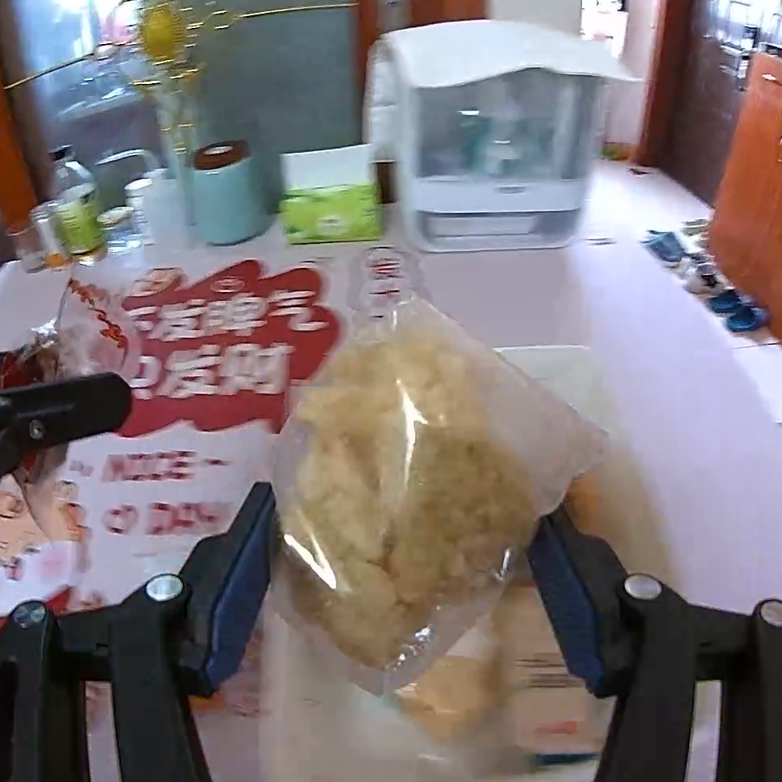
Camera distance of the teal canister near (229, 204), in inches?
24.7 inches

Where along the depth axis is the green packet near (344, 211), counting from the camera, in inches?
24.8 inches

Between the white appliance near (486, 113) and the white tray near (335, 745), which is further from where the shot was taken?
the white appliance

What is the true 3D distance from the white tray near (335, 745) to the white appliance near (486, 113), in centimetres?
62.2 centimetres

